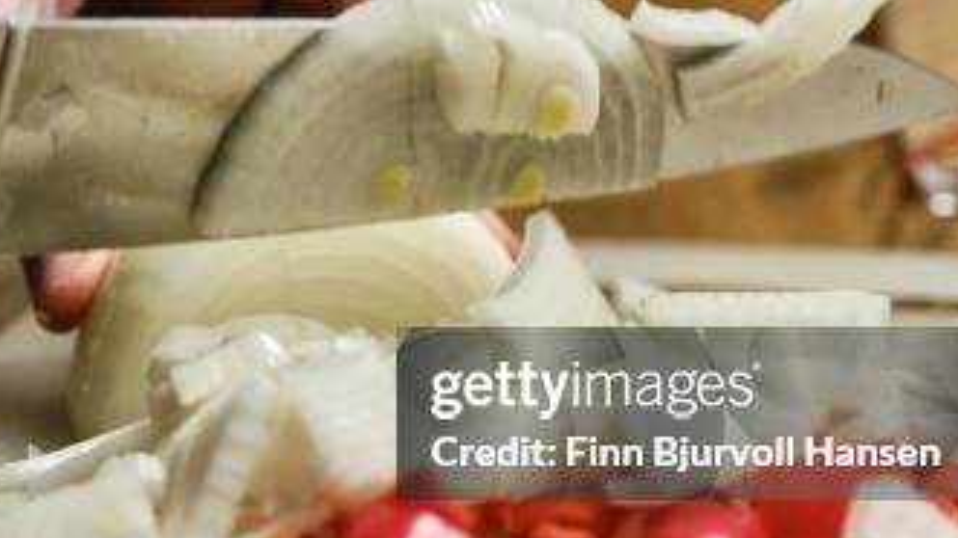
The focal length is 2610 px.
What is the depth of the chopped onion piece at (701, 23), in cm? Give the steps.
Edges: (628, 18), (756, 37)
Physical size ≈ 2.3 cm
Size in pixels = √((756 - 628)² + (37 - 18)²) = 129 px
Distance = focal length · physical size / size in pixels = 2610 · 2.3 / 129 = 46.5 cm
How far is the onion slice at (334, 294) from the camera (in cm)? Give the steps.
Edges: (68, 371), (511, 230)
Physical size ≈ 8.8 cm
Size in pixels = √((511 - 68)² + (371 - 230)²) = 465 px
Distance = focal length · physical size / size in pixels = 2610 · 8.8 / 465 = 49.4 cm
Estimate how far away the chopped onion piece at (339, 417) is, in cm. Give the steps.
Edges: (346, 336), (346, 501)
Physical size ≈ 2.7 cm
Size in pixels = 501 - 336 = 165 px
Distance = focal length · physical size / size in pixels = 2610 · 2.7 / 165 = 42.7 cm
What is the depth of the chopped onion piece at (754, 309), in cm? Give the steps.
Edges: (620, 308), (891, 308)
Physical size ≈ 4.8 cm
Size in pixels = 891 - 620 = 271 px
Distance = focal length · physical size / size in pixels = 2610 · 4.8 / 271 = 46.2 cm
